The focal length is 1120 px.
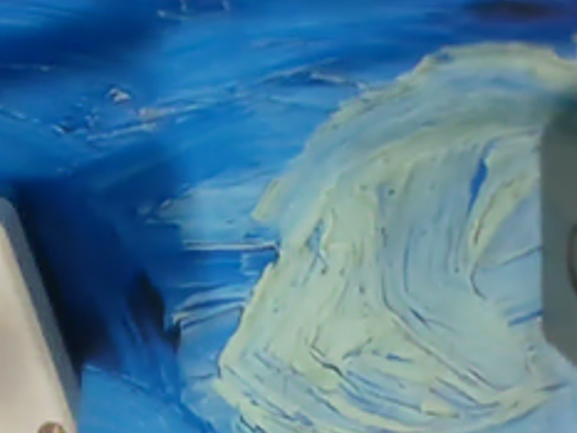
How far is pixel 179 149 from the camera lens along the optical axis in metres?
0.364

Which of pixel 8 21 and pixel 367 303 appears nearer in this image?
pixel 8 21

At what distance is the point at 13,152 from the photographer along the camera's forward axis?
35.7cm

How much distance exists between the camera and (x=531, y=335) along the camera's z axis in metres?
0.392

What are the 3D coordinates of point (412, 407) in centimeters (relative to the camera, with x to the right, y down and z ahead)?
(4.1, 6.4, 39.1)

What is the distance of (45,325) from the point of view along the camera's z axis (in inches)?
12.28

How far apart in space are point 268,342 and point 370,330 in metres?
0.034

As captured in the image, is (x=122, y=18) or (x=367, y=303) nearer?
(x=122, y=18)

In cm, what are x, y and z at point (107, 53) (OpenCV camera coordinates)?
(-5.8, -5.3, 35.4)

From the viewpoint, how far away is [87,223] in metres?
0.365

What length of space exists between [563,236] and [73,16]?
0.551 feet

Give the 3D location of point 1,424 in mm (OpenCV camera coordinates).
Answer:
(-79, 58, 304)

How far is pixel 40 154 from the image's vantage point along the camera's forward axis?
35.8 cm

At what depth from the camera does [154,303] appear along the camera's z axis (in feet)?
1.225

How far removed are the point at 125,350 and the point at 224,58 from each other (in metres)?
0.103

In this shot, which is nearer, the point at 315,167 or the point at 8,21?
the point at 8,21

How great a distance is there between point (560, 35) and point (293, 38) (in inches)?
3.35

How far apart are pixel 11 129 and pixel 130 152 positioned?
0.130 ft

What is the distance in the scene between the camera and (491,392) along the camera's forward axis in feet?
1.292

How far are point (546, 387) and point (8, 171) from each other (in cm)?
19.4

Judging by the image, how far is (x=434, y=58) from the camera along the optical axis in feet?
1.207
